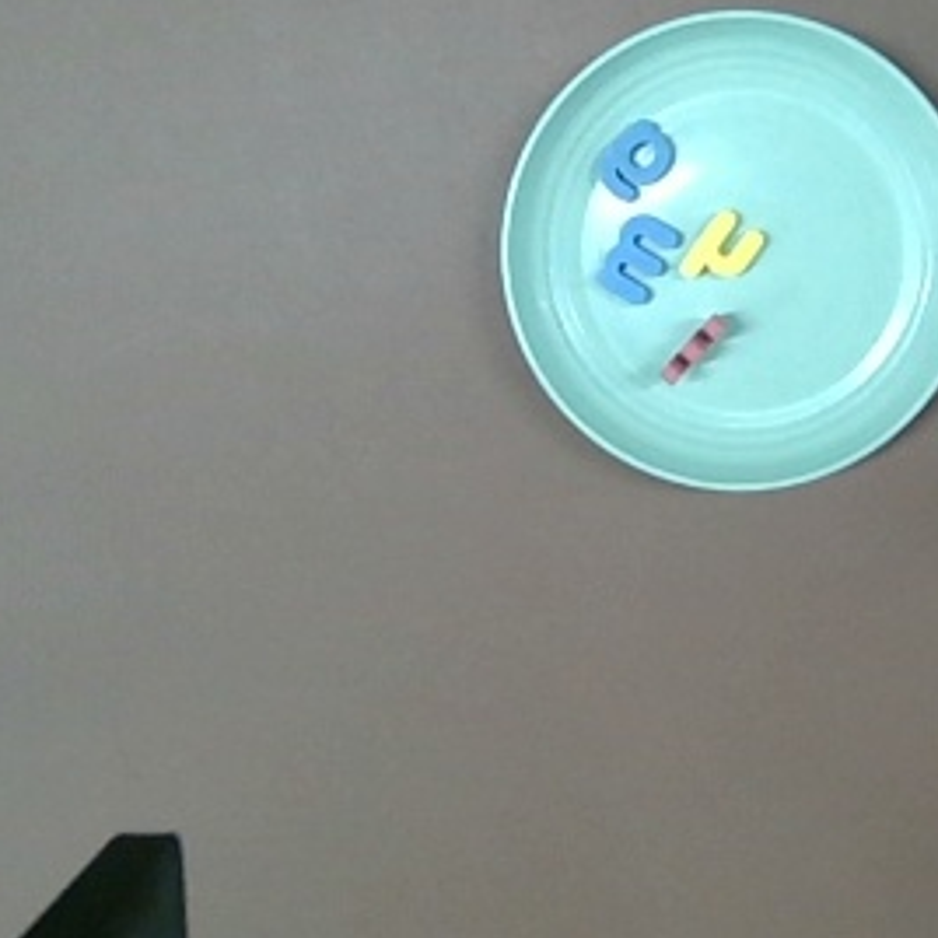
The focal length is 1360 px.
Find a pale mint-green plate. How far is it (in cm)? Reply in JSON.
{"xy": [890, 141], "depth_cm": 56.5}
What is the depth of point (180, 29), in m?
0.599
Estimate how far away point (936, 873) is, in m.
0.622
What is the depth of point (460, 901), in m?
0.648
